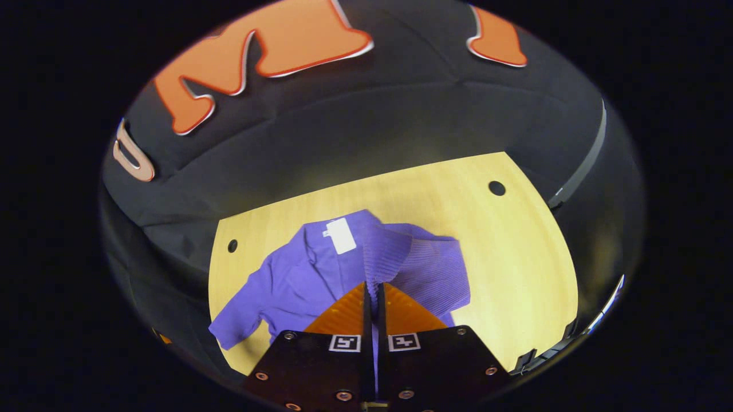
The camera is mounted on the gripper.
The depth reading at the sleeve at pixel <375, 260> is 14.5 centimeters.
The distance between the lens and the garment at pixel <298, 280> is 35.7 centimeters.
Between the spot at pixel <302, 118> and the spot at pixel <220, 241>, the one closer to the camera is the spot at pixel <302, 118>.
